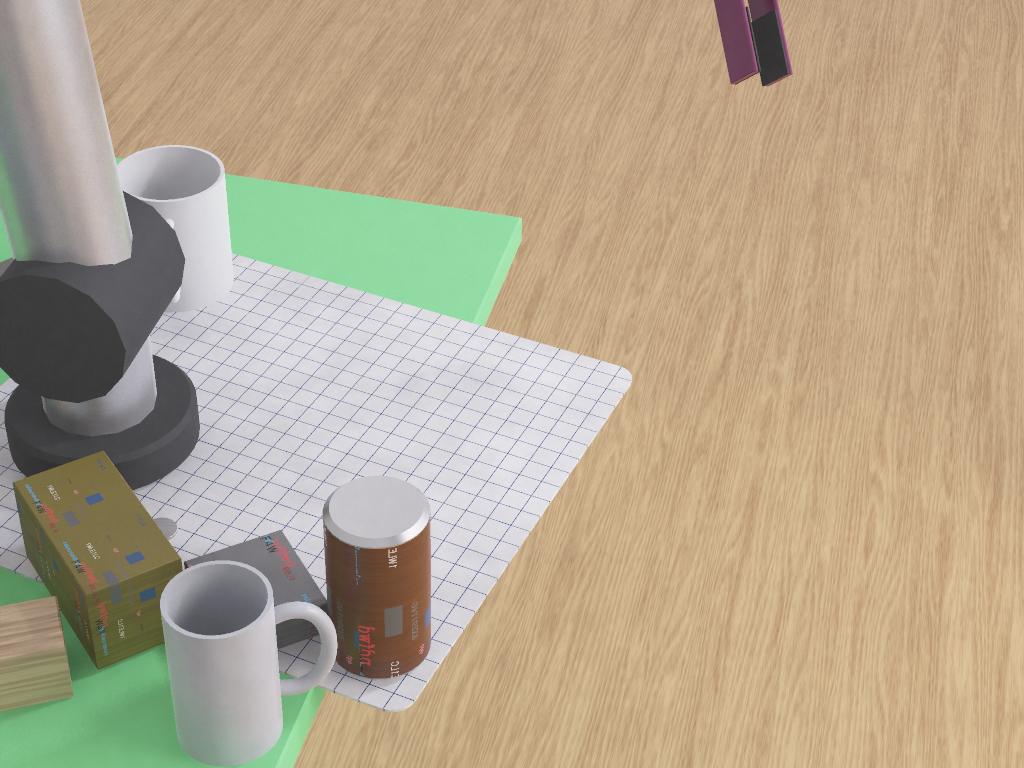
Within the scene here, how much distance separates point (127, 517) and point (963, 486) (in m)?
1.648

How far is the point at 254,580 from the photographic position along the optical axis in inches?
41.86

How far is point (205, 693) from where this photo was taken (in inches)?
41.07

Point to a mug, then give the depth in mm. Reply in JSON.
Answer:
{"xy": [234, 666], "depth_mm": 1032}

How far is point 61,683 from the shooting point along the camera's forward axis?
1112 millimetres

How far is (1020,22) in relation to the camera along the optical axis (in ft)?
12.257

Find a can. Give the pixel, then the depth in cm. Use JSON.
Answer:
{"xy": [379, 575], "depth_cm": 107.8}

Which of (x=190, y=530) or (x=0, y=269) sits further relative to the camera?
(x=0, y=269)

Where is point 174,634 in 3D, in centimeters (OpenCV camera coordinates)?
(-19.4, 14.4, 102.4)

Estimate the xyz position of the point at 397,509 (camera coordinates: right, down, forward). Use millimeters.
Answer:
(-70, 77, 1085)

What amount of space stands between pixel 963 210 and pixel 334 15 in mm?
1366

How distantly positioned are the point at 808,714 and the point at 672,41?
1815 millimetres

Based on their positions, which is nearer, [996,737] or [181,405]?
[181,405]

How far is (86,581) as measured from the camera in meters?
1.107

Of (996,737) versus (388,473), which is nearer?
(388,473)

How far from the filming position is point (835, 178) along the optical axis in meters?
3.210

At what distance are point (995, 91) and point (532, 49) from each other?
918 millimetres

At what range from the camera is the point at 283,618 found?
3.467ft

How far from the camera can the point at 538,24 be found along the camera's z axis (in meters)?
3.673
